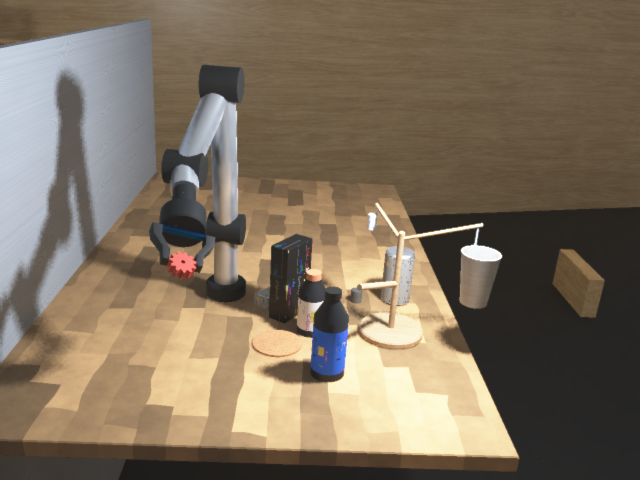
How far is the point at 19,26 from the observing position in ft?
11.203

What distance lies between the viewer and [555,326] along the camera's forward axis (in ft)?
10.119

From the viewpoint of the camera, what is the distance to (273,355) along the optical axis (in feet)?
3.911

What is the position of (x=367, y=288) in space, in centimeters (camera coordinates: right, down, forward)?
(8.8, 9.0, 116.5)

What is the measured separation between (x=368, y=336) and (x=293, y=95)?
2927mm

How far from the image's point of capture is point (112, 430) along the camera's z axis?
972mm

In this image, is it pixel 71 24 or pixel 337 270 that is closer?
pixel 337 270

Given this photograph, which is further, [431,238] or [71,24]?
[431,238]

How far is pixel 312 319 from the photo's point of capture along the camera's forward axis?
4.109ft

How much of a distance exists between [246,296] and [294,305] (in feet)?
0.471

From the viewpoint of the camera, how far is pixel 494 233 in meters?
4.269

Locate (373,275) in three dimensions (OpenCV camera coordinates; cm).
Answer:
(13.3, 8.8, 156.7)

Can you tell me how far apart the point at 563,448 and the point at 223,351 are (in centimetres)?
156.4

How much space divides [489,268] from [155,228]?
1.960 feet

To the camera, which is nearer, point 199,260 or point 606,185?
point 199,260

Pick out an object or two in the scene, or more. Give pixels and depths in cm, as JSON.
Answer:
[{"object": "box", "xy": [288, 275], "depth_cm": 127.8}, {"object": "gear", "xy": [181, 265], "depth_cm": 103.3}]

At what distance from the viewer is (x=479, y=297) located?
3.871 feet

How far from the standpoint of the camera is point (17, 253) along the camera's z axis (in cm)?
116.6
